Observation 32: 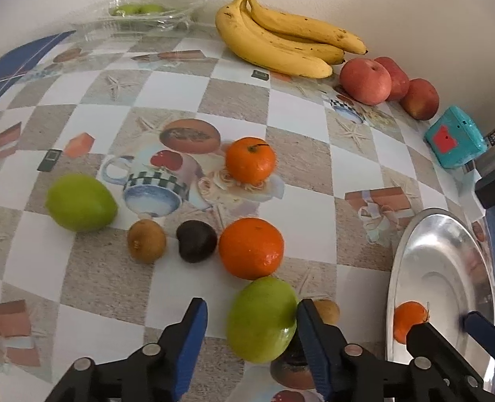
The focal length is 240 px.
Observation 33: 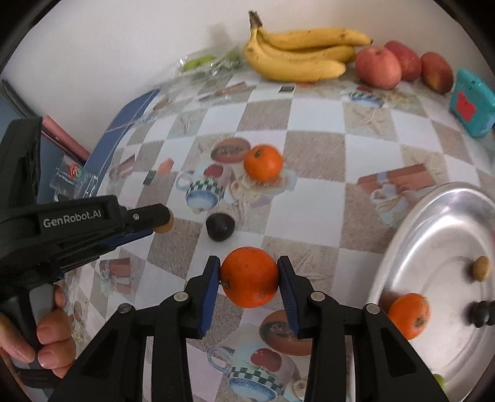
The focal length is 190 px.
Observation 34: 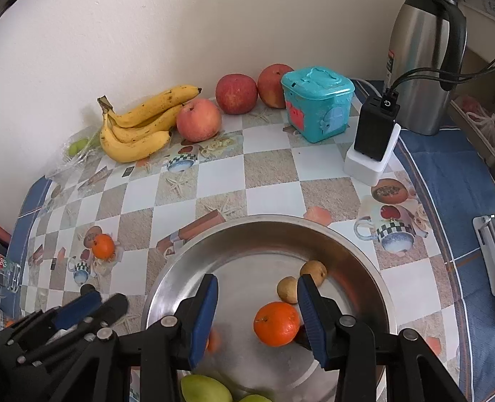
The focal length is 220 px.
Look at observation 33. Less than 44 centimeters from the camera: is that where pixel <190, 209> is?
Yes
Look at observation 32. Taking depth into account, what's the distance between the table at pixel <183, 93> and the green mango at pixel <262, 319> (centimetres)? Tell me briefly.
21.8 centimeters or so.
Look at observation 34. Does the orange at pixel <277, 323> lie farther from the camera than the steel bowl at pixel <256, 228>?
No
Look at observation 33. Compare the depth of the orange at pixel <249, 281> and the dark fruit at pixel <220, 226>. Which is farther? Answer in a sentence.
The dark fruit is deeper.
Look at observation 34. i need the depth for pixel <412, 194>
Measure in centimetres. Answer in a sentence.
It's about 22.1 centimeters away.
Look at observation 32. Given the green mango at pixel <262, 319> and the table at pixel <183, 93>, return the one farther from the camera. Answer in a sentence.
The more distant is the table.
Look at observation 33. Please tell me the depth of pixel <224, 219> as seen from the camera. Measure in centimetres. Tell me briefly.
Maybe 16.9 centimeters.
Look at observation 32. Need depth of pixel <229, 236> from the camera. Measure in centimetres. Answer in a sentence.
It's about 13.7 centimeters away.
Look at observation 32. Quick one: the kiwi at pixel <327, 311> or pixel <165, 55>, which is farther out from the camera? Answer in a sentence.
Pixel <165, 55> is further.
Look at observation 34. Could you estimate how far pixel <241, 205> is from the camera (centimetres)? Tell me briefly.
Around 26.1 centimeters.
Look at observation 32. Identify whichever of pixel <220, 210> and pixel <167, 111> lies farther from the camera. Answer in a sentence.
My answer is pixel <167, 111>.
